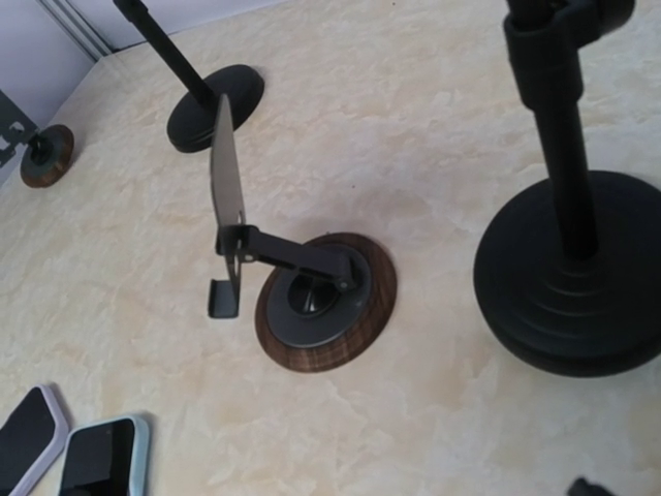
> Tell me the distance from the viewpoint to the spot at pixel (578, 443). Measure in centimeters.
20.7 cm
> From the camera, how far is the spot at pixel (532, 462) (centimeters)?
21.3 cm
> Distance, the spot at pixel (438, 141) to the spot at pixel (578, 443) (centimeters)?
21.6 cm
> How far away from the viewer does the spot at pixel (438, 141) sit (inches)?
13.8 in
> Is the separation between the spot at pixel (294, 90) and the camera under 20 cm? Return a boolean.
False
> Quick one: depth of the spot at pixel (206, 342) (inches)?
13.7 in
